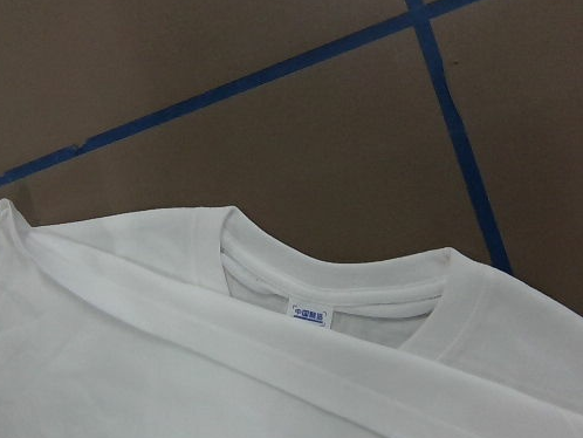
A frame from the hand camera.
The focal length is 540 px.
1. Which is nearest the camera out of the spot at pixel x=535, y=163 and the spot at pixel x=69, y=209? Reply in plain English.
The spot at pixel x=535, y=163.
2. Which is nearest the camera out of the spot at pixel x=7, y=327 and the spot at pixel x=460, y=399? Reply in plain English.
The spot at pixel x=460, y=399.
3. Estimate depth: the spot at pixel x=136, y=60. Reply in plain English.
Looks like 39.4 centimetres.
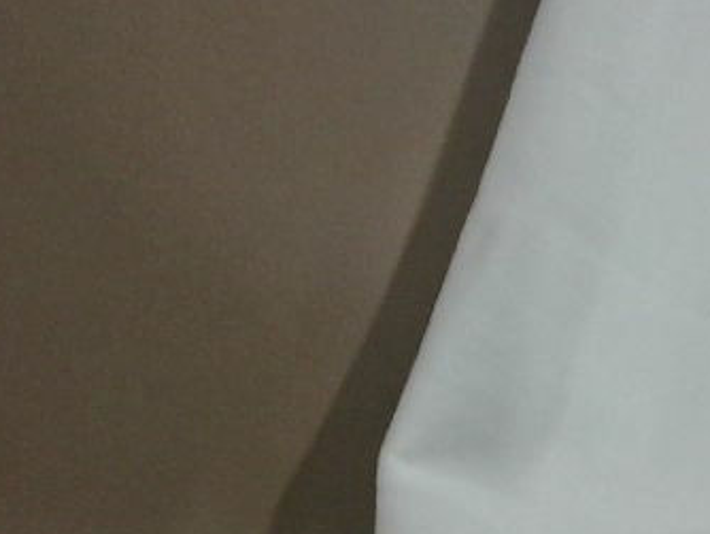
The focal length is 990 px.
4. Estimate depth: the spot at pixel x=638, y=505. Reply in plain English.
Looks like 18.0 centimetres.
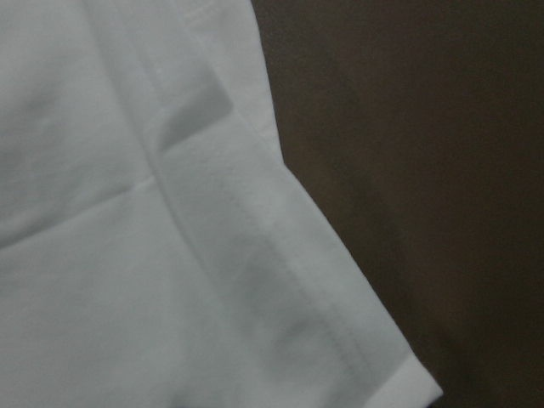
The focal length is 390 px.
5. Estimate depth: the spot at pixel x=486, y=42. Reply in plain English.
Looks like 16.4 centimetres.
